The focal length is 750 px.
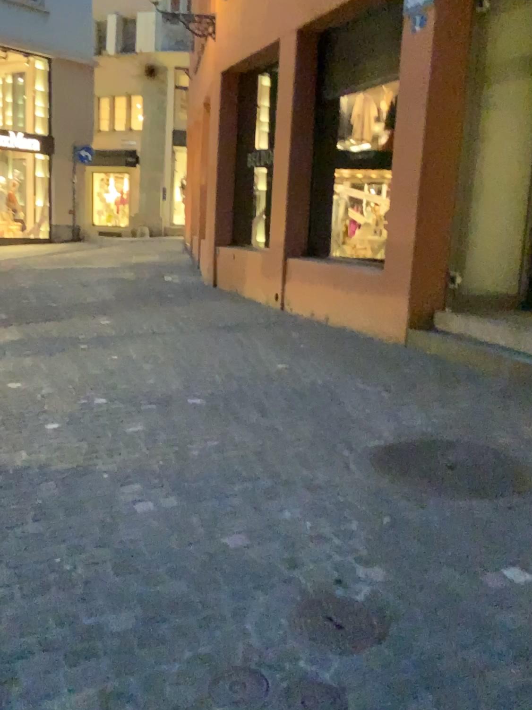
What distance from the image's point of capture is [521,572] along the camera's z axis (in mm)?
2557

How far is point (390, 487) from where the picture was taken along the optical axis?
3.25m

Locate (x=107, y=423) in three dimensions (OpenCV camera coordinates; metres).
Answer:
(-0.88, 0.38, 4.13)

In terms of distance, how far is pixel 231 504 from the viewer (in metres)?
3.04

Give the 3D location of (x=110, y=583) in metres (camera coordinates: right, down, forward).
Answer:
(-0.50, 0.74, 2.42)

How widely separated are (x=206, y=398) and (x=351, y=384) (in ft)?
3.34

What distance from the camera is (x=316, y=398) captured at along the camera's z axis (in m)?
4.64

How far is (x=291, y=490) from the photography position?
3191 mm

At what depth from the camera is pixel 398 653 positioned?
2.10 meters

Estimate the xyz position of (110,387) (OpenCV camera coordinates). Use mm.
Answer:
(-1014, 216, 4875)

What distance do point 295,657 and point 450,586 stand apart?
644mm

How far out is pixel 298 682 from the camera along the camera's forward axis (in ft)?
6.49

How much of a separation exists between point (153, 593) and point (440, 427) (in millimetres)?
2179

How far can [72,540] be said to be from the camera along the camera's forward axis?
106 inches

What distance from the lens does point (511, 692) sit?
194cm
